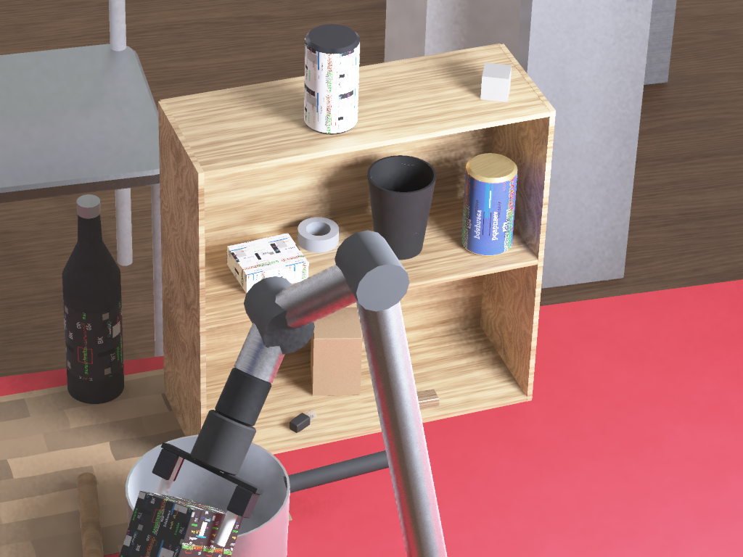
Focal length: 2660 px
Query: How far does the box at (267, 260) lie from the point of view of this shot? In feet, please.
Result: It's about 11.0 ft away.
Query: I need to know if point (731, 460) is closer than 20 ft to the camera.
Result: Yep.
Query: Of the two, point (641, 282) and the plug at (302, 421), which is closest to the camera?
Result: The plug at (302, 421) is nearer the lens.
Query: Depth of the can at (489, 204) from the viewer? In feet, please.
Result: Estimated at 11.1 ft.
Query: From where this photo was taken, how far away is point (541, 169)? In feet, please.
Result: It's about 11.0 ft away.
